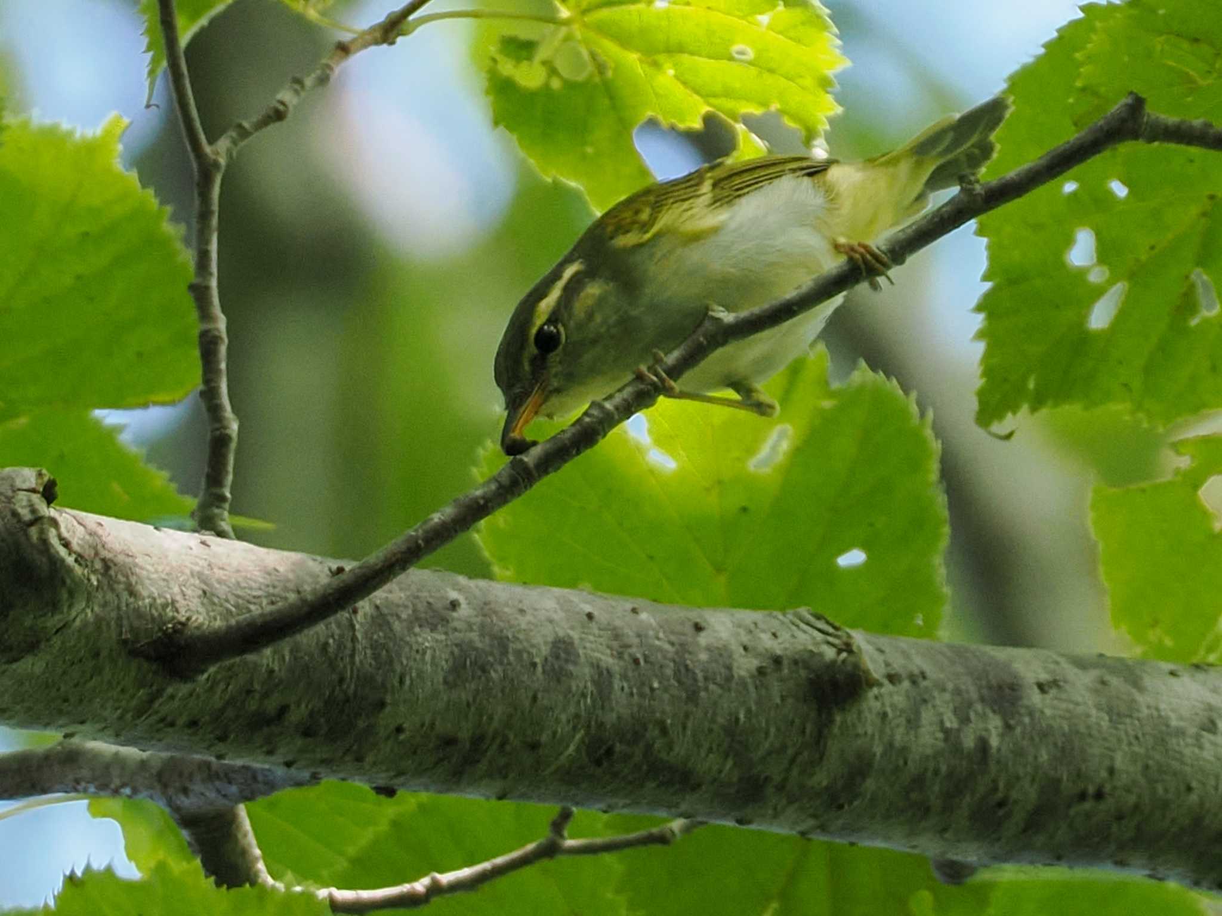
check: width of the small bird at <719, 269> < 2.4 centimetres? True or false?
False.
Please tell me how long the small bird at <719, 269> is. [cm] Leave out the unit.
11.5
